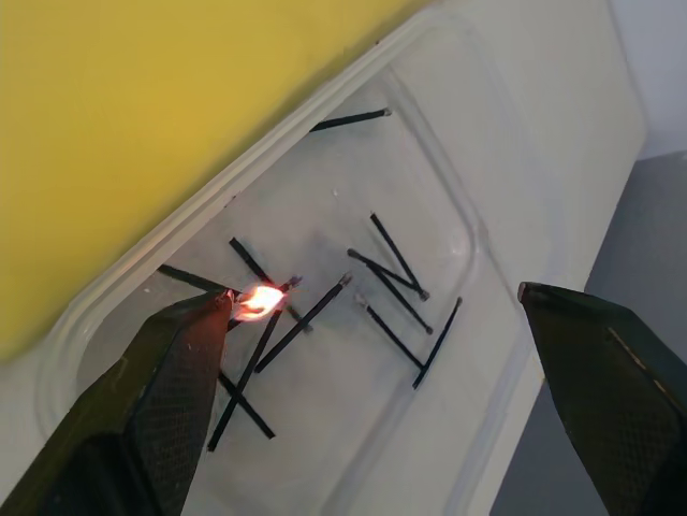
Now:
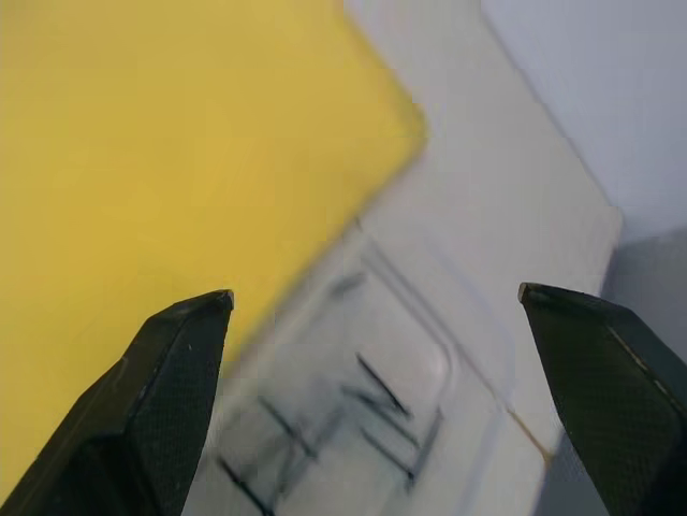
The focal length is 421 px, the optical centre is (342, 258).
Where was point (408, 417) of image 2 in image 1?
[423, 296]
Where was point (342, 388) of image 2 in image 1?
[348, 251]
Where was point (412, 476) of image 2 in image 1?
[422, 367]
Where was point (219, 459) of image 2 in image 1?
hidden
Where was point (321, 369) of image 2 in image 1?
[323, 221]
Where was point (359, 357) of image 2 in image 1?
[370, 216]
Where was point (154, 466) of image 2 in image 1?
on the gripper
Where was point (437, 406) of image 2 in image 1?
[456, 293]
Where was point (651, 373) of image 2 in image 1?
on the gripper
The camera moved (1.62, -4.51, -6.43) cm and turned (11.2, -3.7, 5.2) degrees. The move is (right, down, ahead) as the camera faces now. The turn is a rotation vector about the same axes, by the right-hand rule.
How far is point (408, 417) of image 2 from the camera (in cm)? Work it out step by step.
Same point in image 1: (423, 296)
Lens distortion: small
Without the rotation = (423, 296) rotated by (-11.2, 3.7, -5.2) degrees = (462, 373)
Parallax in x = 462 − 408 = 54 px
Pixels from centre = 462 − 342 = 120 px
Depth = (focal length × move right − pixels from centre × move ahead) / parallax = (421 × 1.62 − 120 × (-6.43)) / 54 = (682.02 − (-771.6)) / 54 = 1453.62 / 54 = 26.9 cm
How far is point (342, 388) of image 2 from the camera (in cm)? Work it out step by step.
Same point in image 1: (348, 251)
Lens distortion: small
Without the rotation = (348, 251) rotated by (-11.2, 3.7, -5.2) degrees = (379, 332)
Parallax in y = 332 − 388 = -56 px
Pixels from centre = 332 − 258 = 74 px
Depth = (focal length × move down − pixels from centre × move ahead) / parallax = (421 × (-4.51) − 74 × (-6.43)) / (-56) = (-1898.71 − (-475.82)) / (-56) = -1422.89 / (-56) = 25.4 cm
